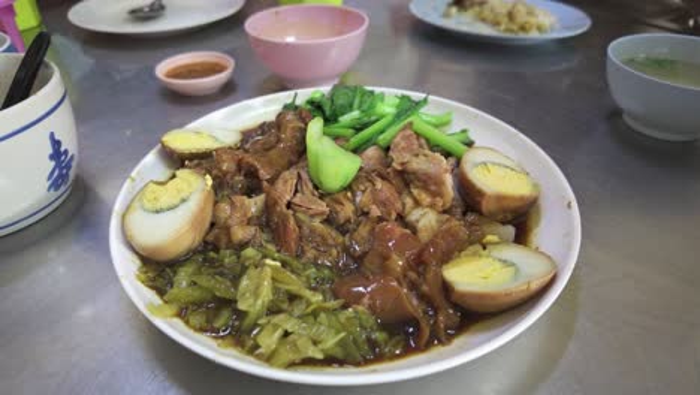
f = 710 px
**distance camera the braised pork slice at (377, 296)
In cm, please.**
37.4cm

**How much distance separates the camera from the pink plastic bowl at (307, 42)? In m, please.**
0.561m

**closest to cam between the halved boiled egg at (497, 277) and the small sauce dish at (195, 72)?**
the halved boiled egg

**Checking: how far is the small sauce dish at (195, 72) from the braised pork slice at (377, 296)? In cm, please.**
34.8cm

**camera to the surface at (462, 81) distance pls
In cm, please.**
67.8cm

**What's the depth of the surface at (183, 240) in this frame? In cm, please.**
39.7cm

